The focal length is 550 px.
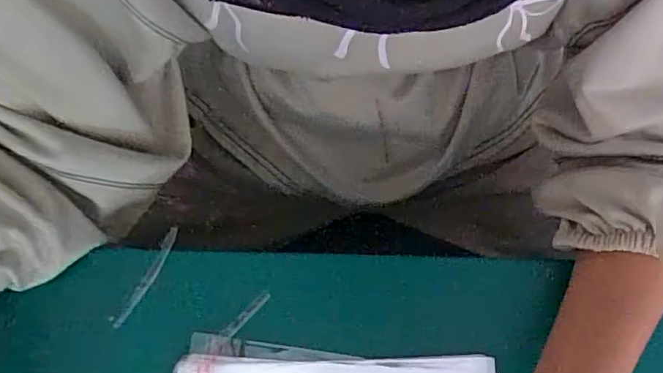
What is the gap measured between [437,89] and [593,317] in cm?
22.2

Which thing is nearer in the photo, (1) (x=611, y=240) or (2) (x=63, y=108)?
(1) (x=611, y=240)

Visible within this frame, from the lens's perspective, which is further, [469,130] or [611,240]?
[469,130]

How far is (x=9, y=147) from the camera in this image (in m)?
0.337

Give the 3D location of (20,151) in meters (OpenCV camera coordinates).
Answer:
(-0.171, -0.018, 0.338)

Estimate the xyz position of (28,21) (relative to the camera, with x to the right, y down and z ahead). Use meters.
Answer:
(-0.143, -0.078, 0.296)

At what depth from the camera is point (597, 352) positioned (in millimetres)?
243

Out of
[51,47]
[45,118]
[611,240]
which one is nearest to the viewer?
[611,240]

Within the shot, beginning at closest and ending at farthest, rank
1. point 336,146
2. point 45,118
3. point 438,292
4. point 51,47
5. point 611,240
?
1. point 611,240
2. point 51,47
3. point 45,118
4. point 438,292
5. point 336,146

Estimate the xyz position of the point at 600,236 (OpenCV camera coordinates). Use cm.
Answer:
(14.9, 2.7, 28.6)

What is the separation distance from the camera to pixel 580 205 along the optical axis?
0.302m

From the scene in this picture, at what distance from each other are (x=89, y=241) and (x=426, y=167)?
0.250 meters

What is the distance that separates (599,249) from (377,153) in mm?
202

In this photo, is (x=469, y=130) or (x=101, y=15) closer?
(x=101, y=15)

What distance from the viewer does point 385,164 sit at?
449 millimetres

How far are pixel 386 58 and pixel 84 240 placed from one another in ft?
0.707

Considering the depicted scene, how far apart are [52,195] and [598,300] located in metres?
0.313

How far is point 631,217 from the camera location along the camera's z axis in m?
0.274

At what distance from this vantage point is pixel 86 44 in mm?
323

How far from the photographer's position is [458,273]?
0.408 metres

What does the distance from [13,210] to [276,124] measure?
0.197 meters

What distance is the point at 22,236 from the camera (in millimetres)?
332

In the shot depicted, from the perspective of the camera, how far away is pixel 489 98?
0.433m
